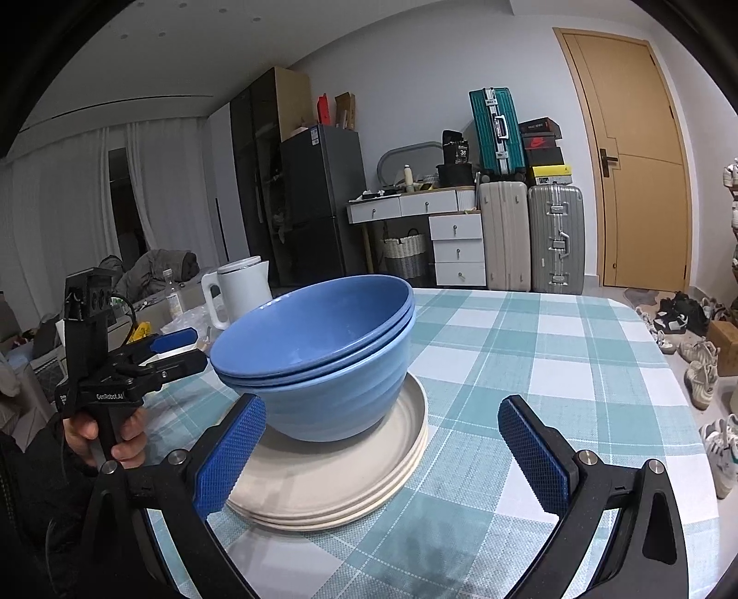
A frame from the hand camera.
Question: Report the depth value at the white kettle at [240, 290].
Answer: 73.5 centimetres, roughly.

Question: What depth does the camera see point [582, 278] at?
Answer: 157.8 centimetres or so.

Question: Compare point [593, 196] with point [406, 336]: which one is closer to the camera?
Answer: Point [406, 336] is closer to the camera.

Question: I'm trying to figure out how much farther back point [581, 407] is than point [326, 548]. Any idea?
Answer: Looks like 8.4 centimetres.

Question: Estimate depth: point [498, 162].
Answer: Point [498, 162] sits about 163.4 centimetres away.

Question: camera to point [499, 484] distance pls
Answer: About 18.7 centimetres.

